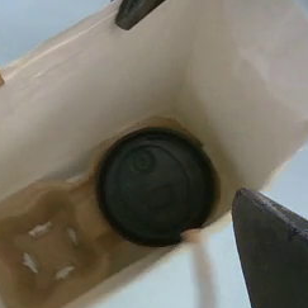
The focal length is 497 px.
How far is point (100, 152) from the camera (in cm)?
43.7
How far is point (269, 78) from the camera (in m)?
0.274
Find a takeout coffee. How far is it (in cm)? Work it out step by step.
Location: (156, 186)
Endpoints: (108, 221), (203, 151)
Apparent size = √((203 − 108)² + (221 − 151)²) = 118 px
Real size ≈ 8.7 cm
Distance = focal length × real size ÷ apparent size = 497 × 8.7 ÷ 118 = 36.6 cm
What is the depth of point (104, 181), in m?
0.369
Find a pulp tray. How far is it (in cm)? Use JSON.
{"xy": [38, 244], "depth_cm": 42.9}
